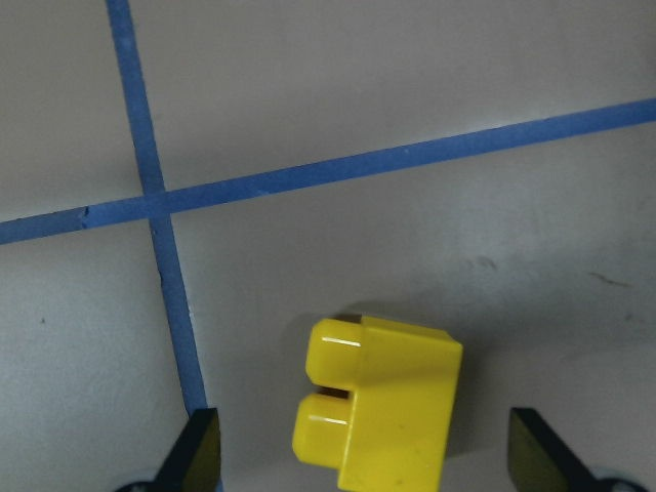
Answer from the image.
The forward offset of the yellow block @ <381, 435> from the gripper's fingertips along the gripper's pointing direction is 11 millimetres.
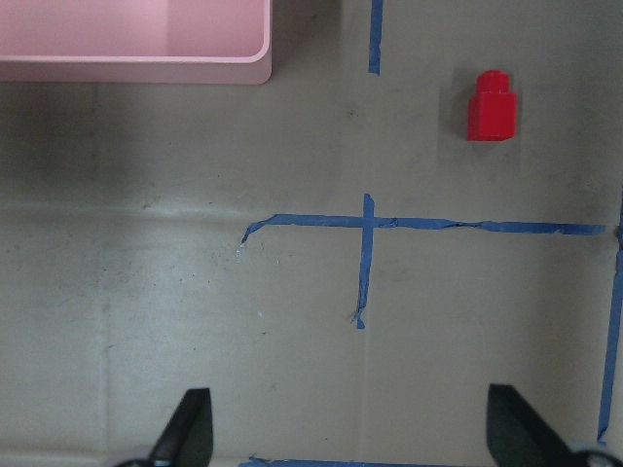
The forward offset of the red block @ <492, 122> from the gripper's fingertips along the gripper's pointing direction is 232 millimetres.
